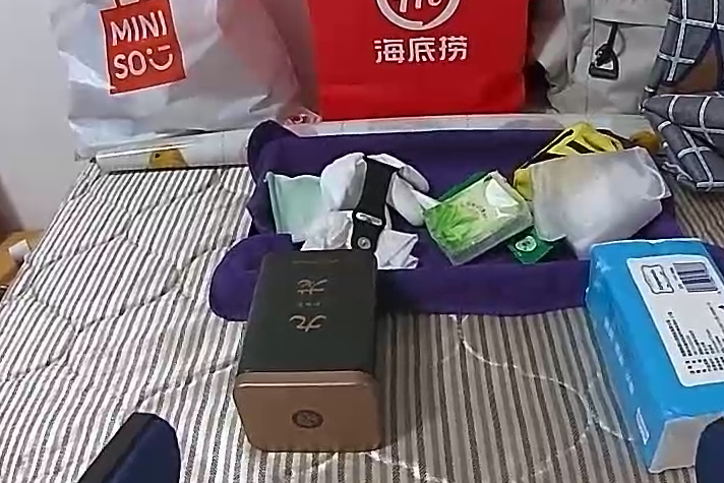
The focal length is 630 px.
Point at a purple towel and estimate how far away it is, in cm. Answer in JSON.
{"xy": [490, 289], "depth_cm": 44.3}
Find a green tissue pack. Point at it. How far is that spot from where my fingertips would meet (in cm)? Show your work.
Where the fingertips would meet: pixel (436, 404), depth ≈ 13.1 cm
Green tissue pack: pixel (477, 216), depth ≈ 49.5 cm
Forward = object depth - fingertip depth = 49.5 - 13.1 = 36.4 cm
Right of the fingertips ≈ 3.1 cm
Down from the fingertips ≈ -5.5 cm
Distance = sqrt(forward^2 + right^2 + down^2) = sqrt(36.4^2 + 3.1^2 + (-5.5)^2) = 36.9 cm
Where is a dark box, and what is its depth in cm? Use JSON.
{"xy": [312, 350], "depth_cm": 34.3}
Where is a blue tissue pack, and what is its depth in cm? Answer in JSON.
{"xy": [683, 350], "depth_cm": 34.4}
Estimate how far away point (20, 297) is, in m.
0.462
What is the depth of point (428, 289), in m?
0.441
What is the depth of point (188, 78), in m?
0.566
